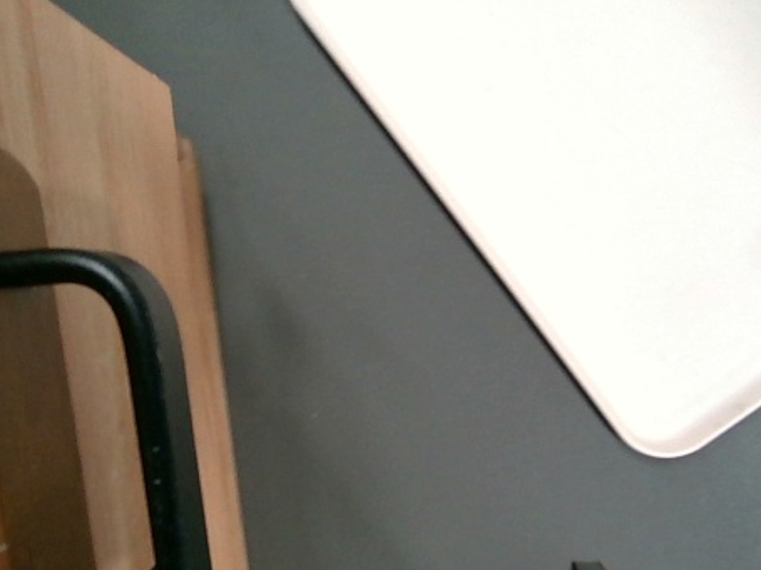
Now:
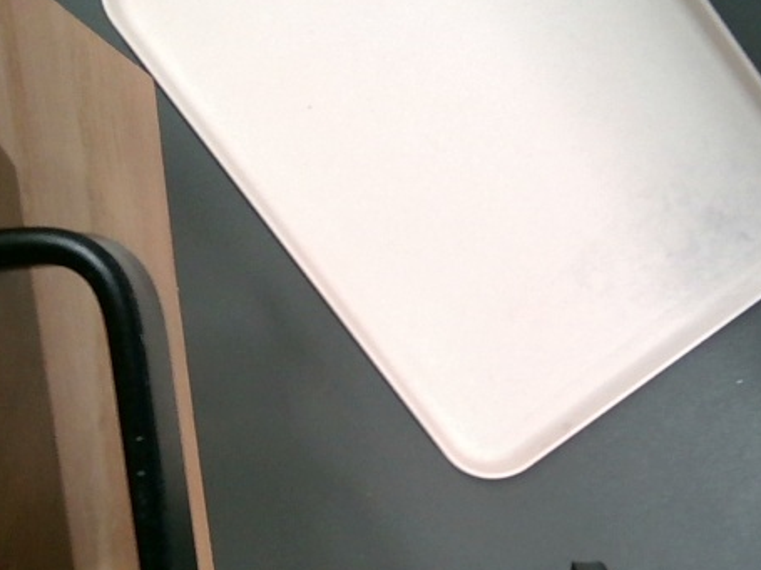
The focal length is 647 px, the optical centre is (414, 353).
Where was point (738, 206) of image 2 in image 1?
out of view
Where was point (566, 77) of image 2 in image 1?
[748, 58]
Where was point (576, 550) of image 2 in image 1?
[740, 531]
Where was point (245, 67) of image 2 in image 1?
[426, 50]
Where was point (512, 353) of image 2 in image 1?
[686, 334]
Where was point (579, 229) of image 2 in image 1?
[756, 210]
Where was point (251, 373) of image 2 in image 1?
[424, 354]
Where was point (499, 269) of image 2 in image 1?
[675, 251]
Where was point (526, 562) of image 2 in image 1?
[692, 541]
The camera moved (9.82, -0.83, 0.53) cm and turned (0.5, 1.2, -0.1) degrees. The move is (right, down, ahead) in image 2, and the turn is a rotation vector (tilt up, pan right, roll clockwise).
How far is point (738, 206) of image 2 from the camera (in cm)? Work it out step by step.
Match in image 1: out of view, so can't triangulate
Estimated depth ≈ 37.4 cm
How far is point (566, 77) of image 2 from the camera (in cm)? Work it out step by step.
Match in image 1: (748, 58)
Lens distortion: small
Corrected for the turn = (748, 58) rotated by (-0.5, -1.2, 0.1) degrees = (730, 68)
Shift in x = 730 − 566 = 164 px
Pixels from centre = 730 − 414 = 316 px
Depth = (focal length × move right − pixels from centre × move ahead) ÷ shift = (647 × 9.82 − 316 × 0.53) ÷ 164 = (6353.54 − 167.48) ÷ 164 = 6186.06 ÷ 164 = 37.7 cm
